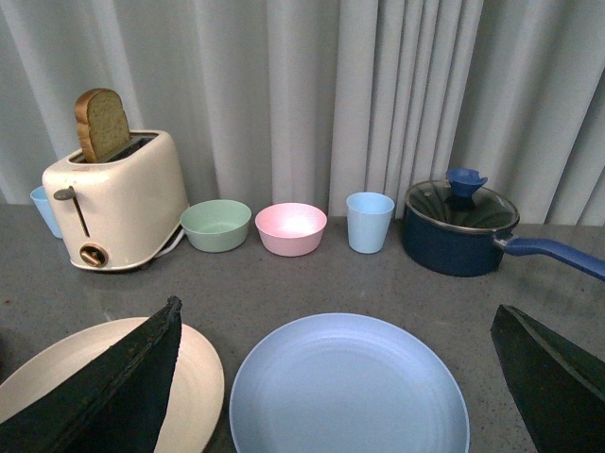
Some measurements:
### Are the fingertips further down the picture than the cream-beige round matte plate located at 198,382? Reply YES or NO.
NO.

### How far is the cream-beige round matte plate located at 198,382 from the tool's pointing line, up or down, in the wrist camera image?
That's 0.261 metres down, gripper frame.

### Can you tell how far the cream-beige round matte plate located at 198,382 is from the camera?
0.388 metres, roughly.

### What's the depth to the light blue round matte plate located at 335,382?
About 0.402 metres.

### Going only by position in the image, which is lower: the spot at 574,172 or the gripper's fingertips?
In the image, the gripper's fingertips appear lower than the spot at 574,172.

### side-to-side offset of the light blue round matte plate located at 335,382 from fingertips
About 0.026 metres right.

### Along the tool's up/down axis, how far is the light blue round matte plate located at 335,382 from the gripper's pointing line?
Go 0.273 metres down.

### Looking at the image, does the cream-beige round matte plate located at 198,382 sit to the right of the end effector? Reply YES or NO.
NO

